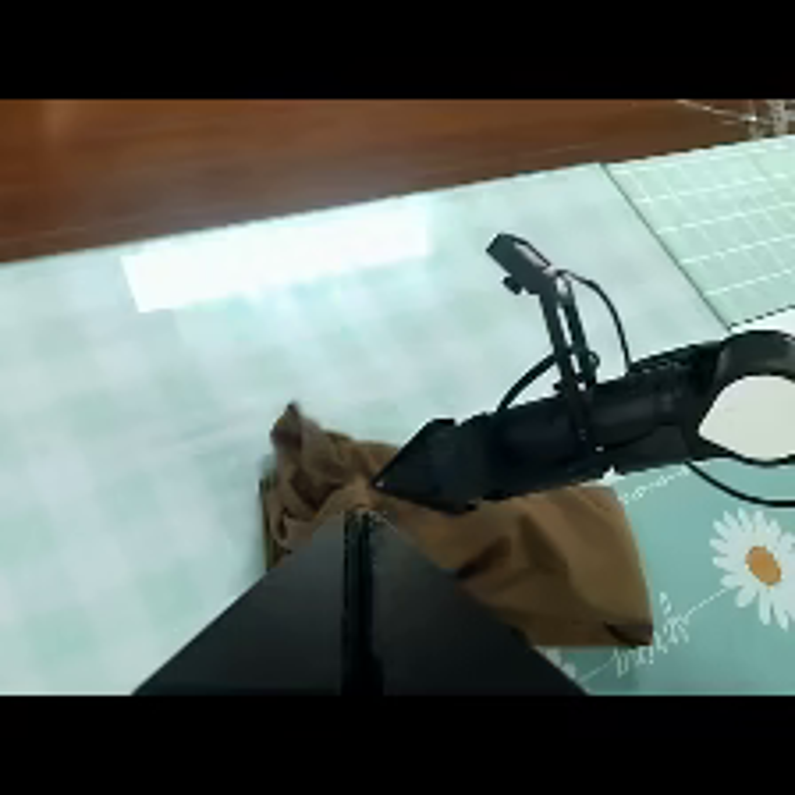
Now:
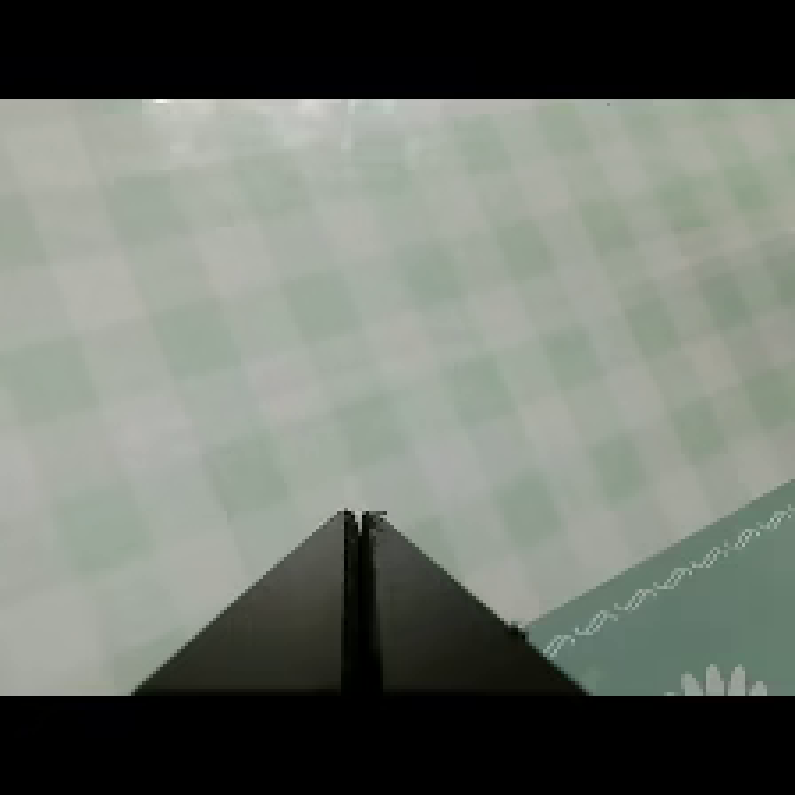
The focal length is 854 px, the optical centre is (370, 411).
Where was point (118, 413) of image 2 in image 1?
[34, 467]
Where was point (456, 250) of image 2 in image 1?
[287, 351]
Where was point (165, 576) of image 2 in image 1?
[66, 573]
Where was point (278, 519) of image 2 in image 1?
[151, 534]
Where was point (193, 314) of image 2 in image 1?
[89, 401]
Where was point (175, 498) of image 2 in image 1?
[74, 521]
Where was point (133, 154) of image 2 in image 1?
[47, 304]
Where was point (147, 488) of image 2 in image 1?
[54, 514]
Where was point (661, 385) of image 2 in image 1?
hidden
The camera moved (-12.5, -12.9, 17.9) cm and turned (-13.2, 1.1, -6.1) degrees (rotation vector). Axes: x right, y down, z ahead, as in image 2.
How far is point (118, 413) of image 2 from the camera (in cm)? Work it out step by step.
Same point in image 1: (34, 467)
Lens distortion: small
With the camera's turn undone = (34, 467) rotated by (13.2, -1.1, 6.1) degrees = (16, 231)
Parallax in y = 231 - 413 = -182 px
Pixels from centre = 231 - 411 = -180 px
Depth = (focal length * move down - pixels from centre * move ahead) / parallax = (854 * (-12.9) - (-180) * 17.9) / (-182) = (-11016.6 - (-3222)) / (-182) = -7794.6 / (-182) = 42.8 cm
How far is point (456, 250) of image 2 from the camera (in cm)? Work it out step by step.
Same point in image 1: (287, 351)
Lens distortion: small
With the camera's turn undone = (287, 351) rotated by (13.2, -1.1, 6.1) degrees = (284, 136)
Parallax in x = 284 - 456 = -172 px
Pixels from centre = 284 - 370 = -86 px
Depth = (focal length * move right - pixels from centre * move ahead) / parallax = (854 * (-12.5) - (-86) * 17.9) / (-172) = (-10675 - (-1539.4)) / (-172) = -9135.6 / (-172) = 53.1 cm
